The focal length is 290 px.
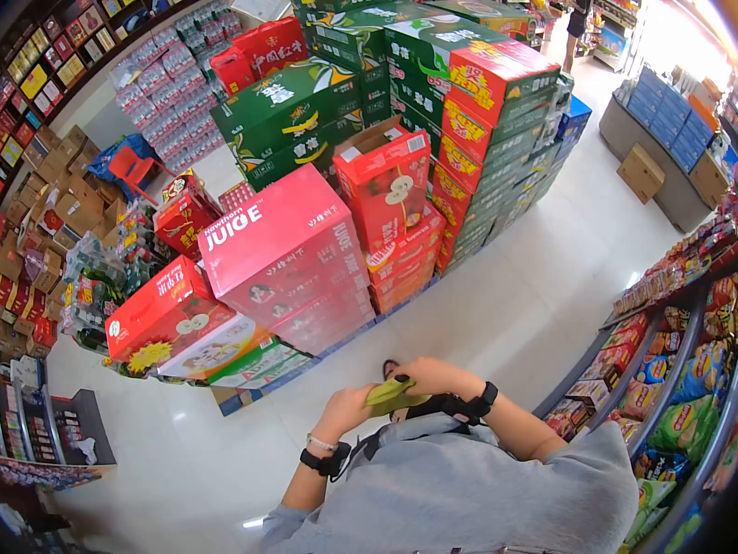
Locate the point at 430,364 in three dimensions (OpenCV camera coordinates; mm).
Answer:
(102, 144, 443)

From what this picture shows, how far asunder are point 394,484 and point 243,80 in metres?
1.28

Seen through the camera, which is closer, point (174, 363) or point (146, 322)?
point (146, 322)

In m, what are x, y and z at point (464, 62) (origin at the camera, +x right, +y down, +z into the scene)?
(0.212, -0.452, 0.453)

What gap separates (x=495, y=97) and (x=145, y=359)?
1108 millimetres

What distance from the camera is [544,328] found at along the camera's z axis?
4.631 feet

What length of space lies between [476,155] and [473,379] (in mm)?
519

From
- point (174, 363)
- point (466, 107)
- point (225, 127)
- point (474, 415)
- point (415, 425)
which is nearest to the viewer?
point (474, 415)

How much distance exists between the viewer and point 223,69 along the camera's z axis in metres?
0.85

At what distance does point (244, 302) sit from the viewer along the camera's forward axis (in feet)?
2.13

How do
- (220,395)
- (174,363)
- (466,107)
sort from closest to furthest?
(466,107), (174,363), (220,395)

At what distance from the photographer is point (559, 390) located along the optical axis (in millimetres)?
1199

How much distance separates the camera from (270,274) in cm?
62.8

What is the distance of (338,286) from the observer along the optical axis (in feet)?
2.84

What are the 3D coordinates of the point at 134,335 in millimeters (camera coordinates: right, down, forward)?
(-585, 157, 521)

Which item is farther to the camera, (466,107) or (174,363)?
(174,363)

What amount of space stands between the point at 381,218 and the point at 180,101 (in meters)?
2.62

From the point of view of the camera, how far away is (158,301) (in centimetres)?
53.8

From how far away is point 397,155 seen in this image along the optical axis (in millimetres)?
592

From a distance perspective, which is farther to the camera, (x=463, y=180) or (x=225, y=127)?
(x=463, y=180)

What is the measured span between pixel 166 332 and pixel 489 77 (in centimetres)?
95.2

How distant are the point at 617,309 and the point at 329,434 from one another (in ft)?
5.48

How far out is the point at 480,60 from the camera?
1.436 ft
